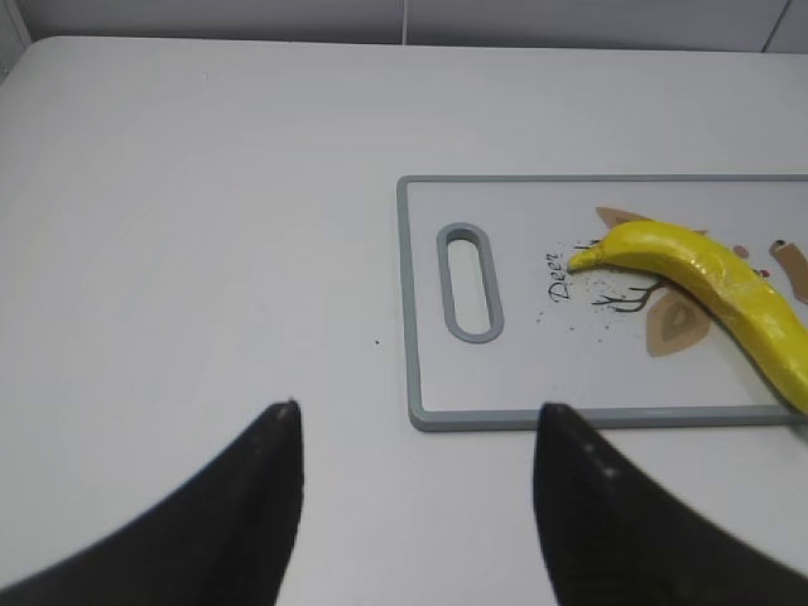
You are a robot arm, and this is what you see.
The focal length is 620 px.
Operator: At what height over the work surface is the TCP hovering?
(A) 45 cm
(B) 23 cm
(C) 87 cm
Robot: B
